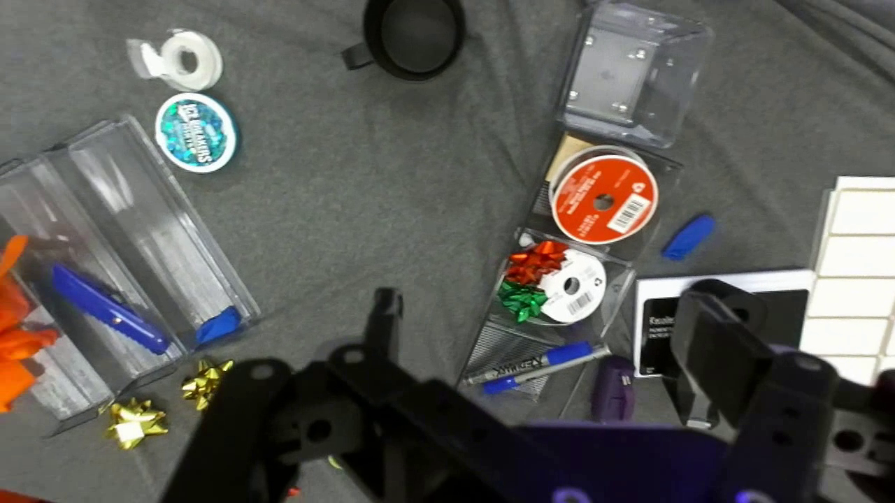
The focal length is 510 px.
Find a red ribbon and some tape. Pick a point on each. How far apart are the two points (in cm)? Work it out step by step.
Red ribbon: pixel (539, 260), depth ≈ 55.4 cm
Tape: pixel (156, 65), depth ≈ 50.5 cm
Difference in the image plane ≈ 43.1 cm
Depth difference = 55.4 − 50.5 = 4.9 cm
Distance = √(difference in the image plane² + depth difference²) = √(43.1² + 4.9²) = 43.4 cm
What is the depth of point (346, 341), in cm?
62.0
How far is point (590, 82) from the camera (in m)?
0.509
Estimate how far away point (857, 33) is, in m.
0.500
